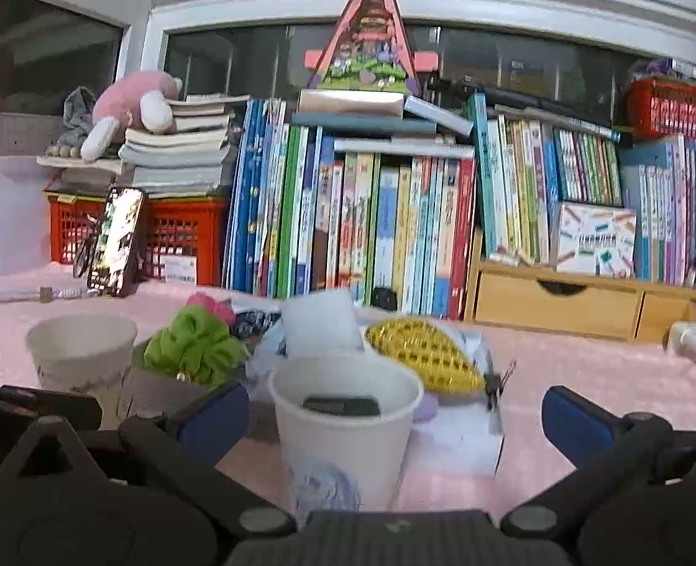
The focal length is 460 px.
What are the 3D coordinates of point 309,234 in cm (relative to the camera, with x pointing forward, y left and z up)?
(68.2, 5.8, 7.2)

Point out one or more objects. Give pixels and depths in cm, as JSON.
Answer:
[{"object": "blue drawing", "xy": [325, 487], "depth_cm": 20.1}]

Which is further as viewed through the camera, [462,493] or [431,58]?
[431,58]

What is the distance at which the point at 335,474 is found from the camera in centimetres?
19.7

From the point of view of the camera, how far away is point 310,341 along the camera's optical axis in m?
0.361

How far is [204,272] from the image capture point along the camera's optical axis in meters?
0.676

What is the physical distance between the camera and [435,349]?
13.43 inches

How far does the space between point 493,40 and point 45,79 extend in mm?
857

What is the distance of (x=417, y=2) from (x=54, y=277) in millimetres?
797

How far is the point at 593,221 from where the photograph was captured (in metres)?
0.569

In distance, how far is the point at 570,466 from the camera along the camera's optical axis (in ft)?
0.945

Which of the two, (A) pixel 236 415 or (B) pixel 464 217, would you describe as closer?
(A) pixel 236 415

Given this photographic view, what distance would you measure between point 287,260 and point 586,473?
0.644 m

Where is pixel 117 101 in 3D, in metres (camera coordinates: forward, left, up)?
(0.656, 0.389, 0.293)

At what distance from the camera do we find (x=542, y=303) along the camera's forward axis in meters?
0.587

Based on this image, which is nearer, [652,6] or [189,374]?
[189,374]

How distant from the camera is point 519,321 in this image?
0.597 meters

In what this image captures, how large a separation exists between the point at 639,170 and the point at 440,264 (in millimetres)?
327
